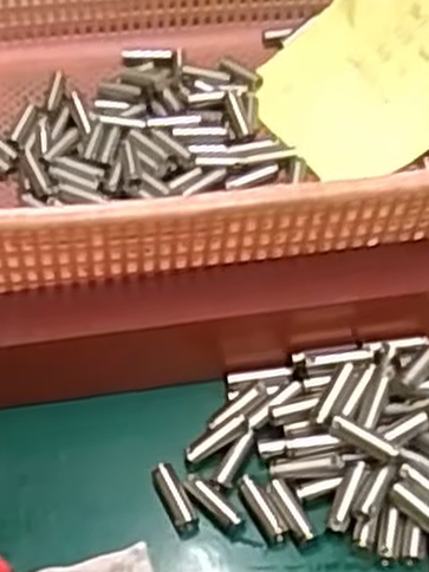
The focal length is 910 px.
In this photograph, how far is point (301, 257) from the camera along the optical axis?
0.343 metres

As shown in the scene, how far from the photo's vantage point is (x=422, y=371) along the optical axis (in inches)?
12.61

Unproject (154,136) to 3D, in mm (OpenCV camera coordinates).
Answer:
(-28, -68, 424)

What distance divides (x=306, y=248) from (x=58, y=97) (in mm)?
171

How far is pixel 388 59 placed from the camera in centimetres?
44.1

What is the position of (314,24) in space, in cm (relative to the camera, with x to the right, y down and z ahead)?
(4.9, -12.9, 47.1)

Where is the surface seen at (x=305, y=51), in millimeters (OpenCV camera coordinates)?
(44, -115, 467)

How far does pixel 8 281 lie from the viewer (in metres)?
0.330

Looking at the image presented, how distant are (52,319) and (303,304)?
0.292ft

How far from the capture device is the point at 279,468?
317 mm

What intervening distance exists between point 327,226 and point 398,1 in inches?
6.33

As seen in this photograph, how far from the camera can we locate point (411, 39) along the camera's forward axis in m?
0.439

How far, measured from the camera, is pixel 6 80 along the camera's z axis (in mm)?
459

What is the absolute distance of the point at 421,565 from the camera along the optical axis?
0.295 meters

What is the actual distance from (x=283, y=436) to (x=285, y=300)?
49mm

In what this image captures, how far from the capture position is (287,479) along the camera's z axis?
31.4 cm
